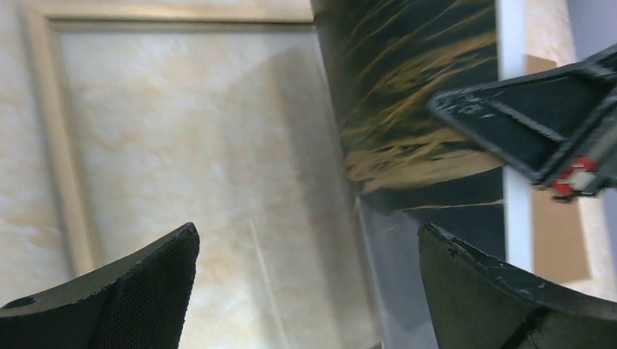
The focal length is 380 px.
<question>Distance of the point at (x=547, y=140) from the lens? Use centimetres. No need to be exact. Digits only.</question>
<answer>20</answer>
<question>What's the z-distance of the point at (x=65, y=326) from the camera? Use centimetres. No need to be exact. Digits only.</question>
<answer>7</answer>
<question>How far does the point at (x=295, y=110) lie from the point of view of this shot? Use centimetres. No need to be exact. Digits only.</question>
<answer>45</answer>
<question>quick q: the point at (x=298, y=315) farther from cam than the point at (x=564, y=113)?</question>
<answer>yes</answer>
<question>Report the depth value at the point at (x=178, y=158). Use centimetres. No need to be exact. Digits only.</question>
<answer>38</answer>
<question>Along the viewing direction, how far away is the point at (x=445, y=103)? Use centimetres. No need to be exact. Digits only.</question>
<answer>23</answer>
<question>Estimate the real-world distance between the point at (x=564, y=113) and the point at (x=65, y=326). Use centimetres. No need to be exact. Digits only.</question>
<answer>23</answer>
